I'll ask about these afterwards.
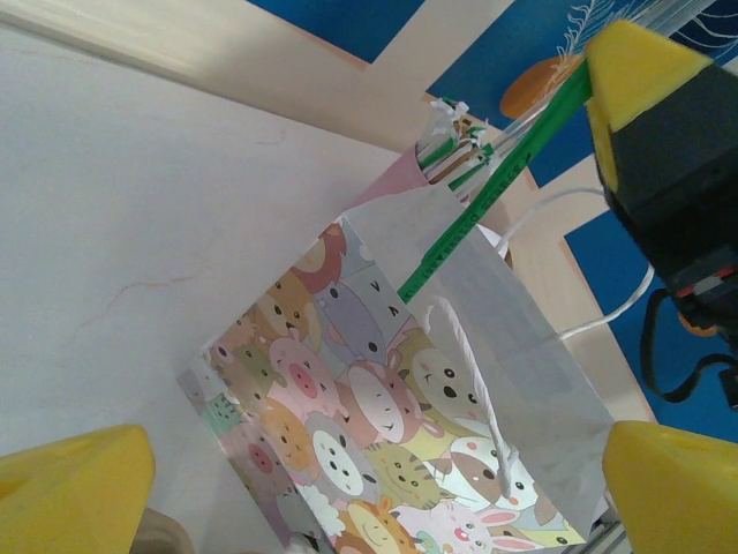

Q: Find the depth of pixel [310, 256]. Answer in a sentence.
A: Pixel [310, 256] sits about 25.3 cm away.
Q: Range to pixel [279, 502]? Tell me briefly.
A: Depth: 38.0 cm.
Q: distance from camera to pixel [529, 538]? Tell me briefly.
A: 24.4 cm.
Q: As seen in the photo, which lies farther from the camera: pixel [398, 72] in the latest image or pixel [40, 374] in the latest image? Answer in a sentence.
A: Pixel [398, 72] in the latest image sits farther back.
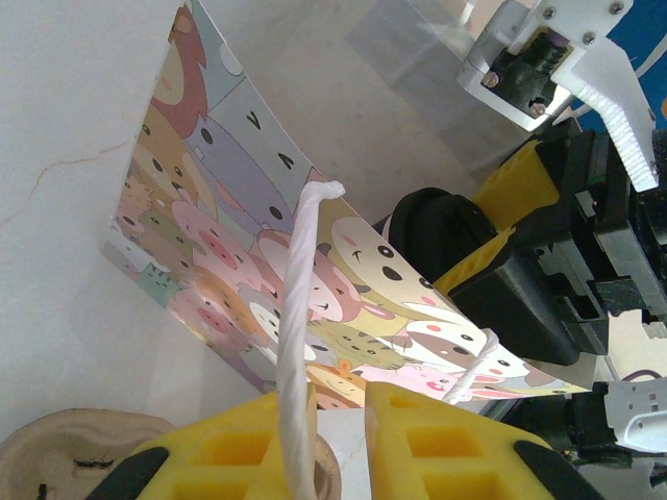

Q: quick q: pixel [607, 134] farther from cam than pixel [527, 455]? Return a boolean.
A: true
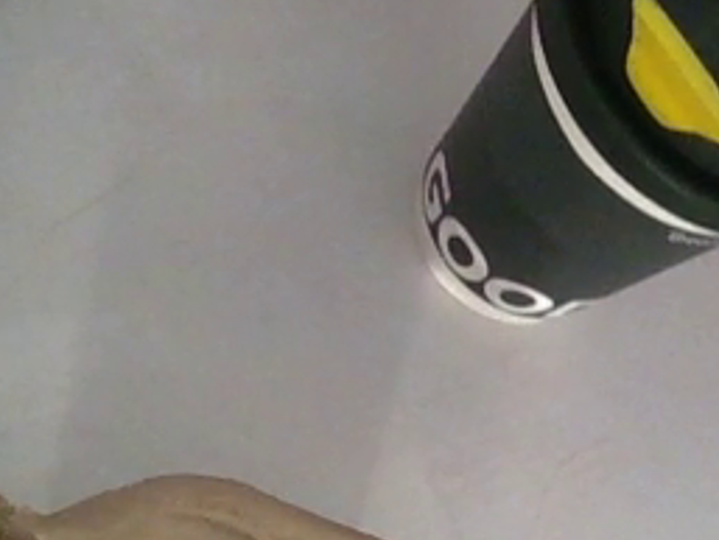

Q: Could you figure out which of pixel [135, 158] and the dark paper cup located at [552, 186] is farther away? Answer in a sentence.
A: It's pixel [135, 158].
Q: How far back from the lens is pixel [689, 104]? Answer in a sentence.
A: The depth is 19.8 cm.
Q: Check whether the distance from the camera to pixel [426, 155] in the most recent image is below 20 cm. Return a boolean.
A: false
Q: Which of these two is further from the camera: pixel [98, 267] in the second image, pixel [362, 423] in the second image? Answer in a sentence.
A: Pixel [362, 423] in the second image is further.
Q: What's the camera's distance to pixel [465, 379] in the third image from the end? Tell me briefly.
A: Somewhere near 23.0 cm.
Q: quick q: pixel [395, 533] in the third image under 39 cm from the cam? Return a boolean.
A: true
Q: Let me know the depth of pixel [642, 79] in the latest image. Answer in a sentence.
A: Pixel [642, 79] in the latest image sits about 21.2 cm away.
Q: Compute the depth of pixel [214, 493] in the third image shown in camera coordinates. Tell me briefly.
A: Roughly 20.3 cm.
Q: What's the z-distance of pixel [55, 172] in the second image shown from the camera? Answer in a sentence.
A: I'd estimate 32.2 cm.
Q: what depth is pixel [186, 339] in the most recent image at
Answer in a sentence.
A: It's 29.0 cm away.
